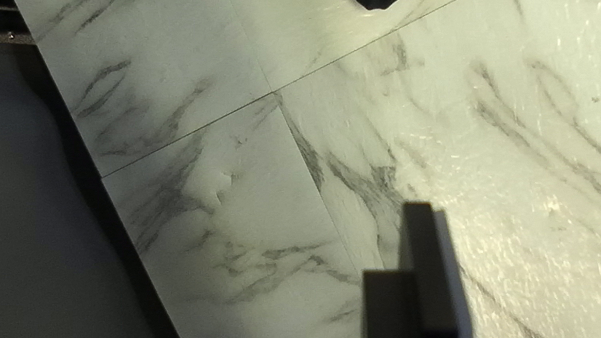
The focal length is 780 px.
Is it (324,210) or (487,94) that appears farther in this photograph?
(324,210)

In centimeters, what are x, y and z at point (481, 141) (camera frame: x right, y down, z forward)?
(12.2, -1.8, 53.8)

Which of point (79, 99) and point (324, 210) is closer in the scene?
point (324, 210)

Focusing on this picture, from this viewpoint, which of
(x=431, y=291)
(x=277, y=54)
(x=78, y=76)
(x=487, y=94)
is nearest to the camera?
(x=431, y=291)

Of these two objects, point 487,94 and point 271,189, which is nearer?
point 487,94

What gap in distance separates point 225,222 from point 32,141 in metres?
0.16

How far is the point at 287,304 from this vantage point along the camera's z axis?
59.1 centimetres

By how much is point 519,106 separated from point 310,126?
144 mm

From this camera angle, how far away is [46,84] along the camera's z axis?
634 millimetres

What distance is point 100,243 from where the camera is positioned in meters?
0.62

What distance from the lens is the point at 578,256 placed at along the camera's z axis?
1.730 feet

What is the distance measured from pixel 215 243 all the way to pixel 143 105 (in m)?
0.12

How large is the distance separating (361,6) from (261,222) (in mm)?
169

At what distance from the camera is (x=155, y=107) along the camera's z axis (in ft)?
1.98

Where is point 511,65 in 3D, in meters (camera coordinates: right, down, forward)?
(0.139, -0.067, 0.527)

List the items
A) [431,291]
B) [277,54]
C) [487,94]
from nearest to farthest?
[431,291] → [487,94] → [277,54]

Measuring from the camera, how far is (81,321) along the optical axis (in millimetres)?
563

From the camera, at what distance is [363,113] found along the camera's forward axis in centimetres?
55.9

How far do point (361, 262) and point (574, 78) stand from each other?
191 mm

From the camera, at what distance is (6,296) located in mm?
513

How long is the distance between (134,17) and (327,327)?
0.874ft

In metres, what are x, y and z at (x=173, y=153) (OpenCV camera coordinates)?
(-0.094, -0.011, 0.602)

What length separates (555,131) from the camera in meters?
0.52
